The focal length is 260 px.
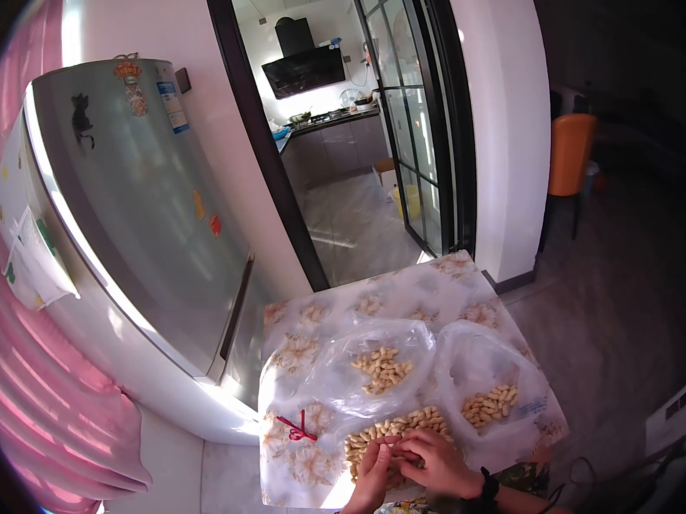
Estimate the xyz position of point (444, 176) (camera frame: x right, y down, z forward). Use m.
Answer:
(0.425, -0.337, 1.005)

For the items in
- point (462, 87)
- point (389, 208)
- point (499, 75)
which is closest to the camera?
point (499, 75)

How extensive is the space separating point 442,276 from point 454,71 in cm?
71.7

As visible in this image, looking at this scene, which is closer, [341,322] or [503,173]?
[341,322]

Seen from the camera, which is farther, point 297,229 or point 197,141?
point 297,229

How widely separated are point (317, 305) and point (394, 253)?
1149 mm

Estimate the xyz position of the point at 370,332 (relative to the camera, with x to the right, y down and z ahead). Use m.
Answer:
(0.052, 0.145, 0.490)

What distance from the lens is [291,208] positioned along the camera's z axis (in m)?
0.935

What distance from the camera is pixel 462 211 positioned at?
3.450ft

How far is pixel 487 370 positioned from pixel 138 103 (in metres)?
0.939

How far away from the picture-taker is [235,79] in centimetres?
64.4

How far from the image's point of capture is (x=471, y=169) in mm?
922

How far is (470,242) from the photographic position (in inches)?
44.04

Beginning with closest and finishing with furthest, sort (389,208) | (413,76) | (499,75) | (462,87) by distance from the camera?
(499,75) → (462,87) → (413,76) → (389,208)

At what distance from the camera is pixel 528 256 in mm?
1061

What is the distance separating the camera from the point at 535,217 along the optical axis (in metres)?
0.946

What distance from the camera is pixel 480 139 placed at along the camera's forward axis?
82.7 centimetres

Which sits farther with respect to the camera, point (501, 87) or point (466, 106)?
point (466, 106)

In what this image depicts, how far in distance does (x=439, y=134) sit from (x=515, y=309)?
0.942 metres

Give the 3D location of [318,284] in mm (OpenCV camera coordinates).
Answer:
(-104, 120, 1136)

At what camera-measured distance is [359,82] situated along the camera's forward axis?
8.669 feet

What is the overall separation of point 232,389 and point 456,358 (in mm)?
539

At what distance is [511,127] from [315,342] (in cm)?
96.8
